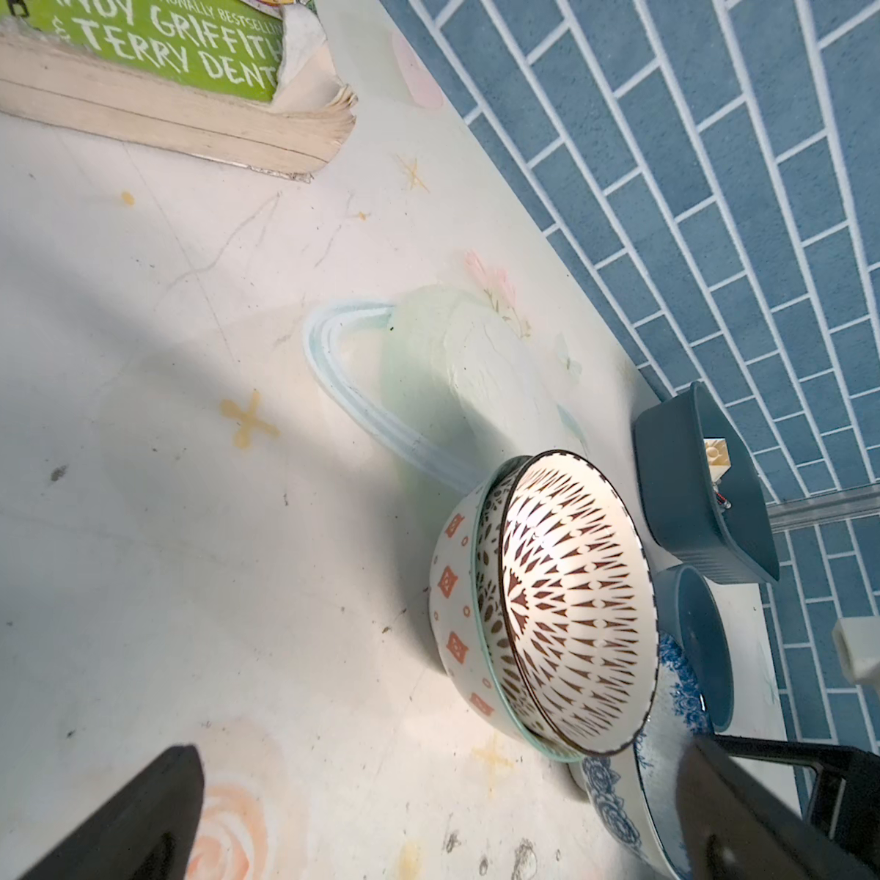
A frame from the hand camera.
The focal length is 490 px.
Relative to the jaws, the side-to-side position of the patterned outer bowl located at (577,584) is 71 mm right.
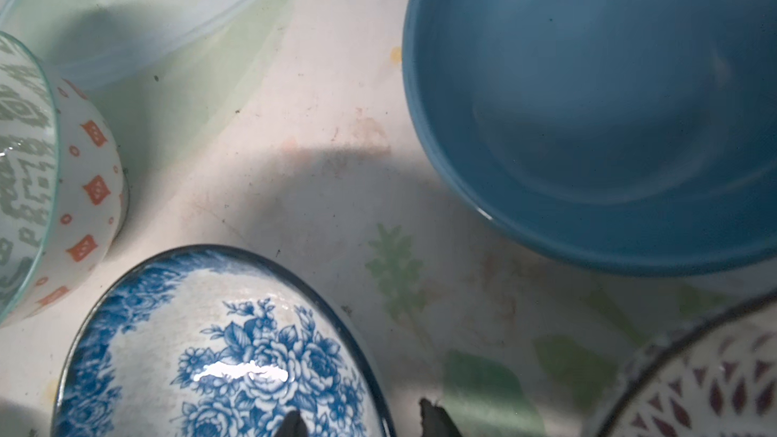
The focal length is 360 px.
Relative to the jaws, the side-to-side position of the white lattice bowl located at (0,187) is 180 mm left.
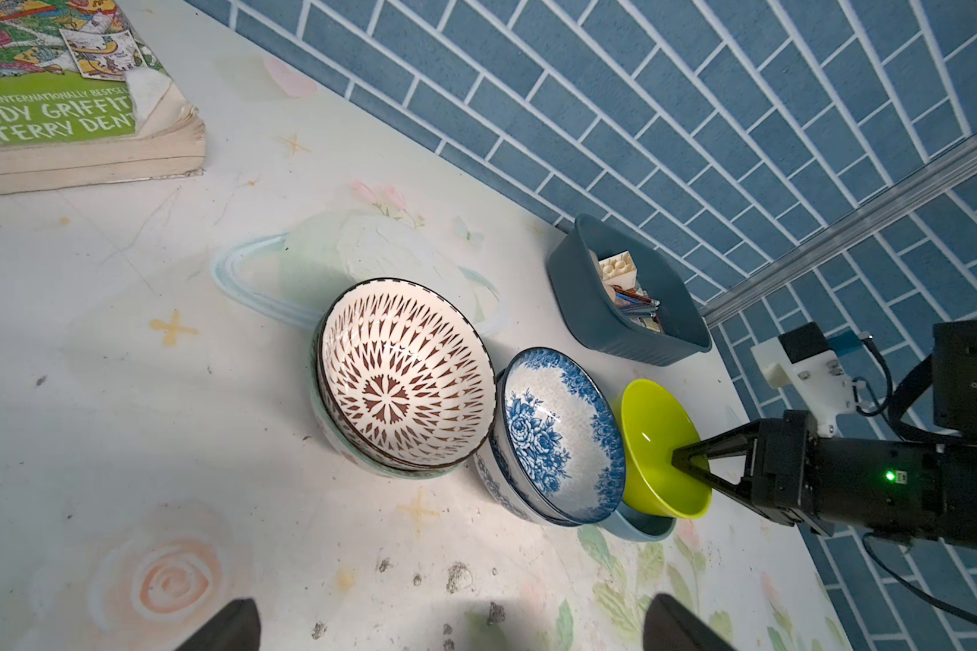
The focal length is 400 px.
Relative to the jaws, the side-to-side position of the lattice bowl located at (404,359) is 31 mm left.
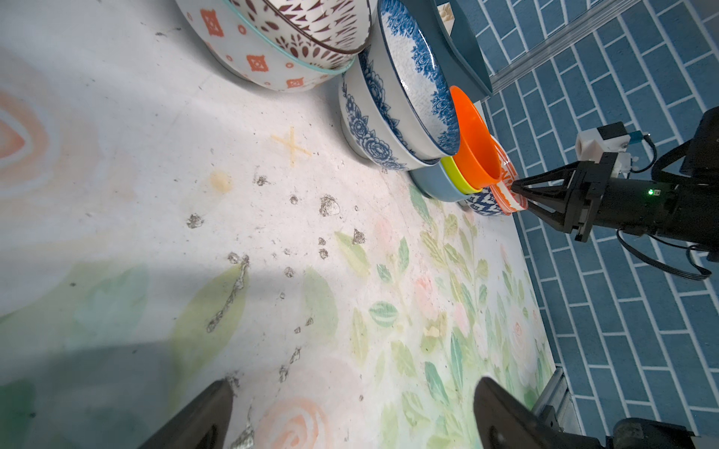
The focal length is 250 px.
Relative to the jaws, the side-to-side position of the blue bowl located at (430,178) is 88 mm right.
